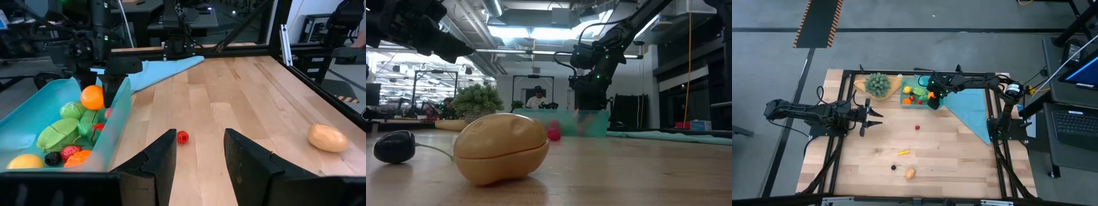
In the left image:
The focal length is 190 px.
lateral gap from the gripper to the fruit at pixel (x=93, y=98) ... left 186 mm
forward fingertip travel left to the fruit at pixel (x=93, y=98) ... 238 mm
